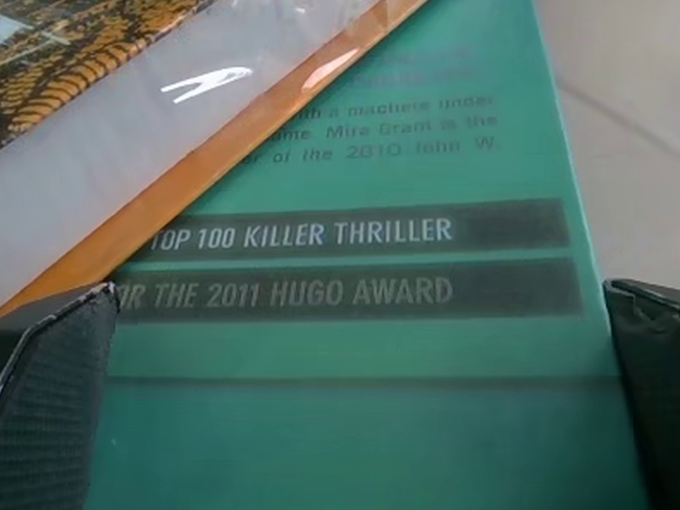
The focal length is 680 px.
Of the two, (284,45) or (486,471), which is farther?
(284,45)

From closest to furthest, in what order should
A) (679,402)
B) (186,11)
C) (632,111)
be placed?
(679,402), (186,11), (632,111)

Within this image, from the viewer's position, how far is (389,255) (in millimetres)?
110

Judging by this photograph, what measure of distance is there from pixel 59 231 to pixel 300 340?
0.143 feet

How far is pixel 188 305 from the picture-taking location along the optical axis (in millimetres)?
109

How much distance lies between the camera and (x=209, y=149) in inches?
4.91

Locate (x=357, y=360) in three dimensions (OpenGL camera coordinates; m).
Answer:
(0.002, -0.015, -0.098)

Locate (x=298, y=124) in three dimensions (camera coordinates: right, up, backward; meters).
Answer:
(-0.008, 0.026, -0.136)

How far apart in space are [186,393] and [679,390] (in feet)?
0.209

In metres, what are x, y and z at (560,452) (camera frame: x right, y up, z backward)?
(0.027, -0.024, -0.086)

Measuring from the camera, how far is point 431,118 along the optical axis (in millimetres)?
132

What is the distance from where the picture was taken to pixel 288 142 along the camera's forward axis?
133 mm

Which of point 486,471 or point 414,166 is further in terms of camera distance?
point 414,166

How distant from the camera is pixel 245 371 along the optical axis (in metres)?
0.100

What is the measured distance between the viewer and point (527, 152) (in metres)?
0.122

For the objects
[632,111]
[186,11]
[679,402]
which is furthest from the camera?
[632,111]

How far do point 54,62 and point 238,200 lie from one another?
0.039m

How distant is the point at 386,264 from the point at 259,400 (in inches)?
1.16

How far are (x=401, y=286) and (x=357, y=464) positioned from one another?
1.13 inches

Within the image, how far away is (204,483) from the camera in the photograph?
8.9 centimetres

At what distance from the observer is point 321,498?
8.6 cm

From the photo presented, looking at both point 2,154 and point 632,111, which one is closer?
point 2,154

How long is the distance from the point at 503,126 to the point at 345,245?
4.0 cm
